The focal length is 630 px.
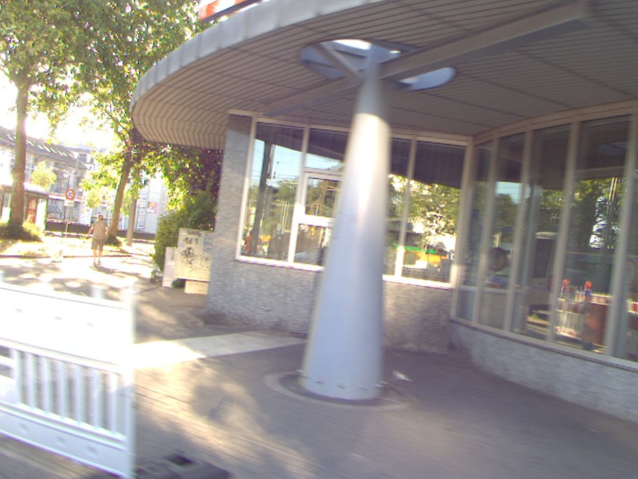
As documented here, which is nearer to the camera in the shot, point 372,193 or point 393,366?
point 372,193

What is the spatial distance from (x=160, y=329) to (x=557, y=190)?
538cm

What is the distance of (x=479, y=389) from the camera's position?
6.89 m

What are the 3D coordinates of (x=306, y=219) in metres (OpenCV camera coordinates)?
(-0.18, -0.29, 9.17)

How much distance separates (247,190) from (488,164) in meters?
3.52

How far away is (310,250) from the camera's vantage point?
30.5 ft

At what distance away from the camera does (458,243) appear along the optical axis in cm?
900

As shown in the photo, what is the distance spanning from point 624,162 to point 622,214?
0.53 metres

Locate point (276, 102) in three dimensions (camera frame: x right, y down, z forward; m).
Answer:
(-0.55, -1.72, 8.28)

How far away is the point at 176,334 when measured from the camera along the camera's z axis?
8298 millimetres

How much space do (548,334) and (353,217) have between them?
2.92m

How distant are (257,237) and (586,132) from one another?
4702 mm

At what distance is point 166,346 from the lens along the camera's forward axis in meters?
7.54

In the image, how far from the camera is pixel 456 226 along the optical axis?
917 cm

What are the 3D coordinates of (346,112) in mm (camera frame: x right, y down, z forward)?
(362, -1626, 8433)

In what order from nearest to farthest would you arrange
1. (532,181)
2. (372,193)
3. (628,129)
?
1. (372,193)
2. (628,129)
3. (532,181)

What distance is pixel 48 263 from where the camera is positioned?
1753 centimetres

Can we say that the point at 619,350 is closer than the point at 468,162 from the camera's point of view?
Yes

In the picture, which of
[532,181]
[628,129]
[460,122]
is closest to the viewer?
[628,129]

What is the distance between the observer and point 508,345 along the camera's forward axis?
7.52 metres

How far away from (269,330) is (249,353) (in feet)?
5.12

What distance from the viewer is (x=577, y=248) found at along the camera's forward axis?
6931 millimetres

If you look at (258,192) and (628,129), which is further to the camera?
(258,192)
